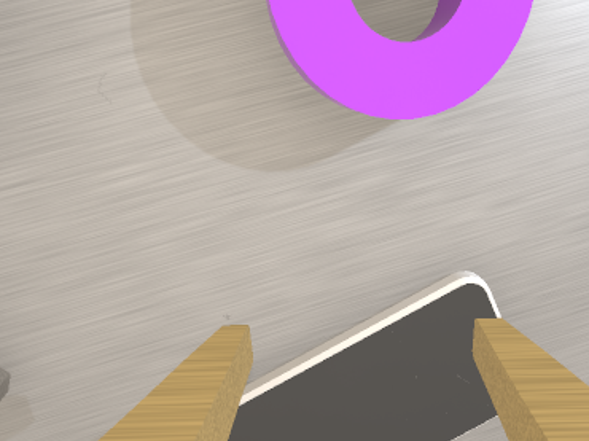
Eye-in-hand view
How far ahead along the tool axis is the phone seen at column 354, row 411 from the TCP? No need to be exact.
3 centimetres

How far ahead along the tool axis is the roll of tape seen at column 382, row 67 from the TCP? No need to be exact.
3 centimetres

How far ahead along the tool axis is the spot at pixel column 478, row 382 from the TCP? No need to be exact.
4 centimetres

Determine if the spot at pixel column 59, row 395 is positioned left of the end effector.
Yes

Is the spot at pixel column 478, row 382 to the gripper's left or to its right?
Right

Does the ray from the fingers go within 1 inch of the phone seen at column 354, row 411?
No

